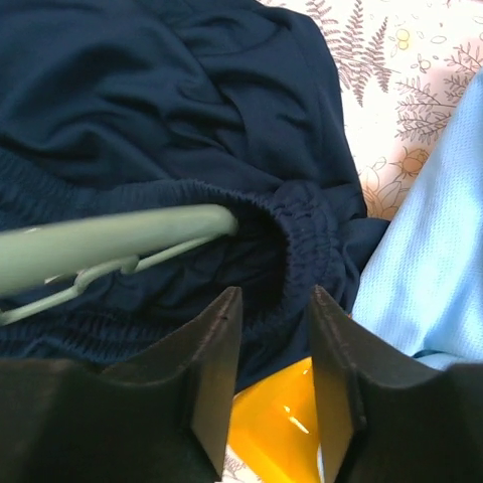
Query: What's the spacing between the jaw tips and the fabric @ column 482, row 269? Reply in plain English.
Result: 11.0 centimetres in a straight line.
